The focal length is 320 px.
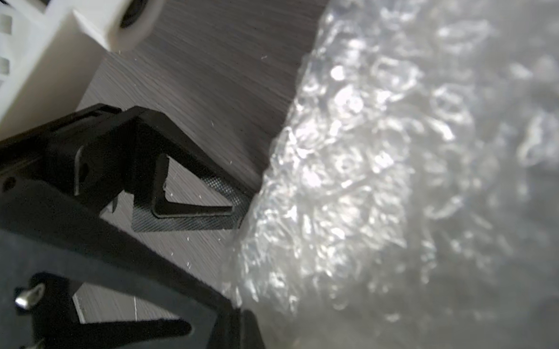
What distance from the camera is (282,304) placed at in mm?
94

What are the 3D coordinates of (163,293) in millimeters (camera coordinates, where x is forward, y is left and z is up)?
(96, 35, -33)

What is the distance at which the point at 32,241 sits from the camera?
8.1 cm

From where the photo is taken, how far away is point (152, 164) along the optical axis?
0.164m

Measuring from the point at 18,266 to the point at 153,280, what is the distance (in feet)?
0.119

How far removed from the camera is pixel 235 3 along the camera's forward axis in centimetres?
18.7

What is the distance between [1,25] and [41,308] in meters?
0.092

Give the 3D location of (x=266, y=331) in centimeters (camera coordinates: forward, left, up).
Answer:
(9.8, 0.5, -4.2)

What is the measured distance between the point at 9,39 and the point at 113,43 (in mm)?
41

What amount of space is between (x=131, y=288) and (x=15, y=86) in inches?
2.86

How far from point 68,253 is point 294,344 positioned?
67 millimetres

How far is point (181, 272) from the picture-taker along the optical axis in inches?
3.98

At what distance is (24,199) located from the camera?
0.087m

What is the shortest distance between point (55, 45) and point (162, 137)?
6.9 centimetres

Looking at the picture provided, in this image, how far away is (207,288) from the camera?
0.341 feet

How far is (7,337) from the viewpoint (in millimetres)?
89

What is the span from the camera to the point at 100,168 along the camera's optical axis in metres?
0.133

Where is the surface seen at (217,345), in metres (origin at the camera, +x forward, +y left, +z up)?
(0.080, 0.015, -0.038)
